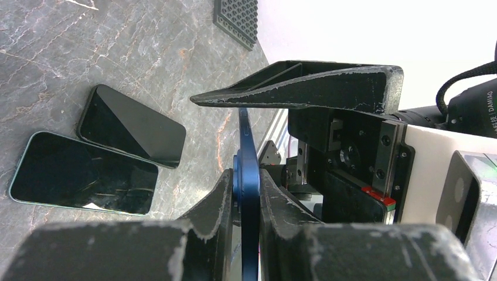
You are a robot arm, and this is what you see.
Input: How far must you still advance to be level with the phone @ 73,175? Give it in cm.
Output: I'd say 6.4cm.
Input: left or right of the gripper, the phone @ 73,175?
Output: Left.
